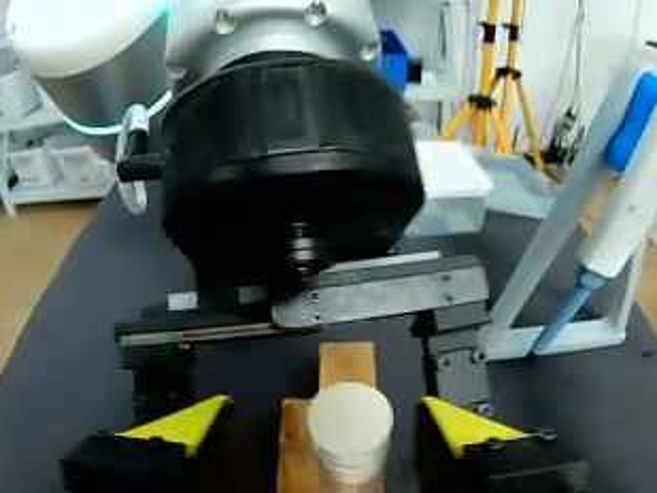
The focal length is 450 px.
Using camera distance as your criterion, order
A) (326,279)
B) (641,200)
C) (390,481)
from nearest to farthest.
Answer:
(326,279), (641,200), (390,481)

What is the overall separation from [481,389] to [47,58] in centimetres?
25.7

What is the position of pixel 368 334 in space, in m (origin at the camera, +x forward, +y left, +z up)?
(0.416, -0.038, -0.083)

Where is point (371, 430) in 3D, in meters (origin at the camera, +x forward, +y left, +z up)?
(0.118, -0.012, -0.051)

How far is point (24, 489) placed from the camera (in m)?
0.27

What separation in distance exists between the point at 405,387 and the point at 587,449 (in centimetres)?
16.9

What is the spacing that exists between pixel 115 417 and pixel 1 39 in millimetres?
2072

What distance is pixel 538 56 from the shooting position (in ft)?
6.92

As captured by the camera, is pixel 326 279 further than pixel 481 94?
No

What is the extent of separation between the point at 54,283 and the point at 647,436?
0.65 meters

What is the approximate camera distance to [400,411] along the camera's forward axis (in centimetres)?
34.5

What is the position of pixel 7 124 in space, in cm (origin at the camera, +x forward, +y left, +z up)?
(173.3, 157.8, 59.6)

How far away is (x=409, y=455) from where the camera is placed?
312mm

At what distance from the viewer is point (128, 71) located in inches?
8.91

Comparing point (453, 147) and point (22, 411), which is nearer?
point (22, 411)

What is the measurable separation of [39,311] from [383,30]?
6.794 feet

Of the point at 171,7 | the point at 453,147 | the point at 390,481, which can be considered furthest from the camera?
the point at 453,147

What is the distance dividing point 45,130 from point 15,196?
40.5 centimetres

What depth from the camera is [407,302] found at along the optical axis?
0.14 m

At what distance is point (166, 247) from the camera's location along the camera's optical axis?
532mm

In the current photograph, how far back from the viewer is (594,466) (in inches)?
11.05

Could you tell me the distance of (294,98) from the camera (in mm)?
90

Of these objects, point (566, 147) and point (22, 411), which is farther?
point (566, 147)
